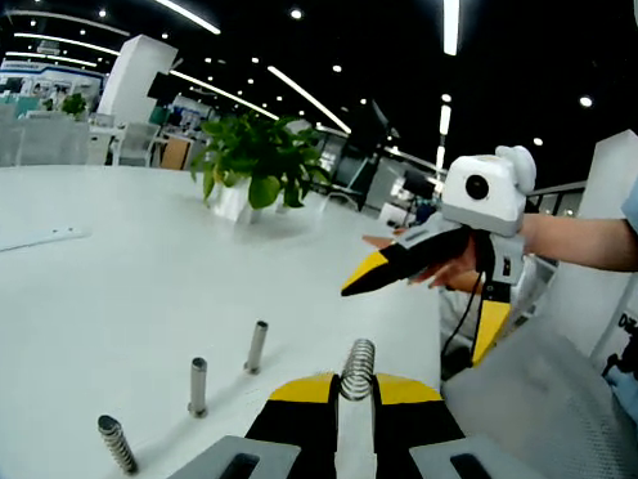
Camera distance of the spot at column 552, row 430? (Unit: inches) Format: JSON Answer: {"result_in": 5.0}
Is the spot at column 255, row 124 or is the held spring located at column 359, row 371 the farther one from the camera? Format: JSON Answer: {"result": "spot at column 255, row 124"}
Along the camera's optical axis, how much farther is the spot at column 129, row 216 than the spot at column 176, row 430? (Unit: inches) Format: JSON Answer: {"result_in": 12.6}
Estimate the real-world distance between the spot at column 255, row 124 and the held spring located at column 359, row 371. (Unit: inches) Format: JSON Answer: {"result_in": 26.2}
